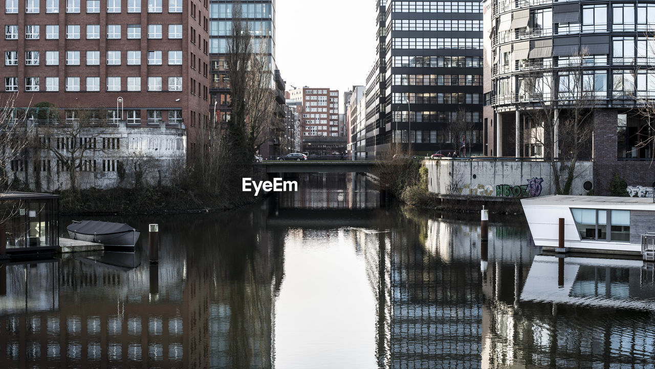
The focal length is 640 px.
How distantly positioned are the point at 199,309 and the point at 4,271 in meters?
11.5

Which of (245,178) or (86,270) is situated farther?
(245,178)

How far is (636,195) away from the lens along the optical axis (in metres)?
52.4

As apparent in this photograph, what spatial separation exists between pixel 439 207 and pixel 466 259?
2621cm

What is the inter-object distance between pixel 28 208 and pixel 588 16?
4760 cm

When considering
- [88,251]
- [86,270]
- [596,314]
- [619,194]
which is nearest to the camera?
[596,314]

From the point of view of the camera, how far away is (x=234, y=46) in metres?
67.1

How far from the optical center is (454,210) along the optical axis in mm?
56531

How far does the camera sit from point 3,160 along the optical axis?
25.4m

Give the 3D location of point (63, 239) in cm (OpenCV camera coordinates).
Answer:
(-1448, 301, 3506)

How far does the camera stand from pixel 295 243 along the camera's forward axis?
38.5m

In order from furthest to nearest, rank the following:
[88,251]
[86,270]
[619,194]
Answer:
[619,194] → [88,251] → [86,270]

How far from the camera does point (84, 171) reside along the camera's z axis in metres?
57.2

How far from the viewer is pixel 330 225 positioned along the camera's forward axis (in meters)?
48.4

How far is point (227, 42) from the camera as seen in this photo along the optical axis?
71.1m

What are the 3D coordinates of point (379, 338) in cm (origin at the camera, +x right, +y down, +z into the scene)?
(151, 444, 1848)

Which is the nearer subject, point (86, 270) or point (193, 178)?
point (86, 270)

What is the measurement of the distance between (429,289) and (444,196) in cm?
3434

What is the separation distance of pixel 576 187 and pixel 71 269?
41.9 meters

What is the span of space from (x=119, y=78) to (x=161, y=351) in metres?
56.4

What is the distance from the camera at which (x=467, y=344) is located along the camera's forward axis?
58.7ft

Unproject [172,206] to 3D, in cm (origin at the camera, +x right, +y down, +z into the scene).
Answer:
(-1367, 191, 5631)

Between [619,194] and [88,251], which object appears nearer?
[88,251]
